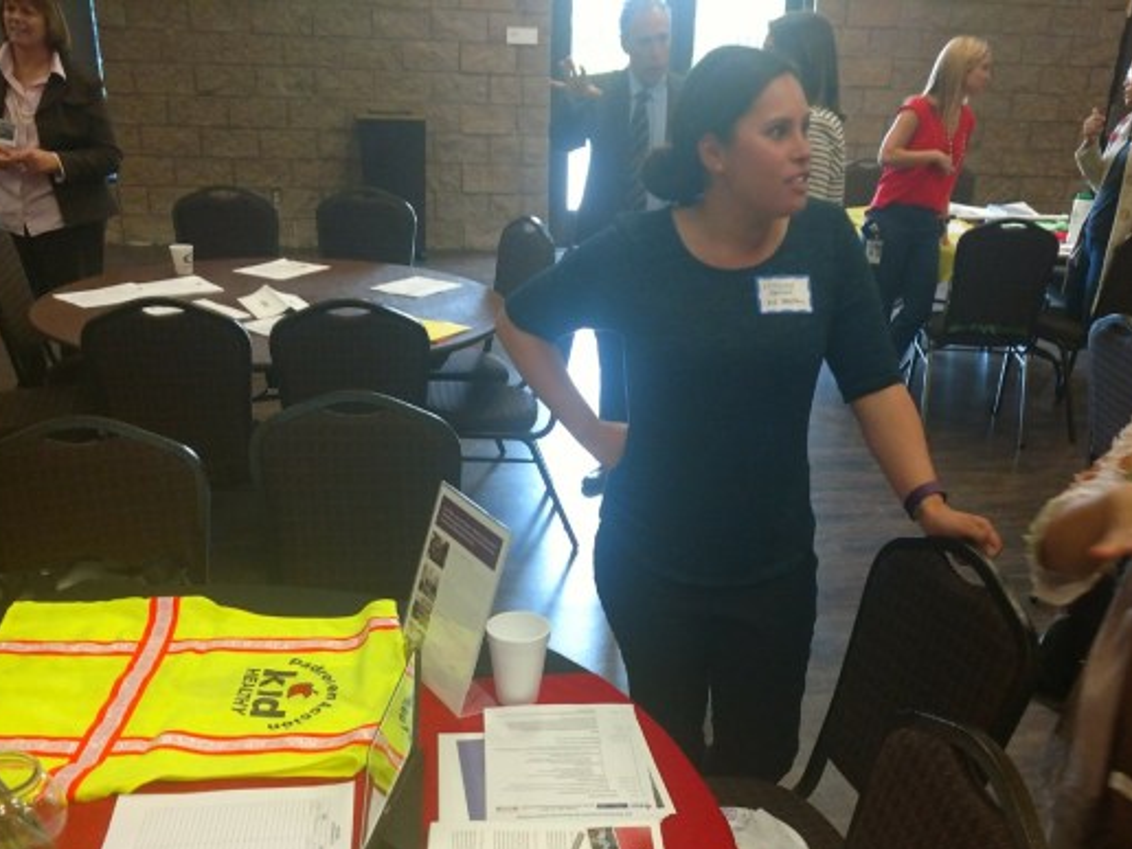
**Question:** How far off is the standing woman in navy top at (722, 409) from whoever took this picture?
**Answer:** approx. 2.05 m

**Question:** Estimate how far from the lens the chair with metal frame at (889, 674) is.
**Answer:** approx. 2.12 m

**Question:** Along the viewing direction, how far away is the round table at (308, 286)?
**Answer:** approx. 3.98 m

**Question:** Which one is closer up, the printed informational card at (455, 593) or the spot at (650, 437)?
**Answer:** the printed informational card at (455, 593)

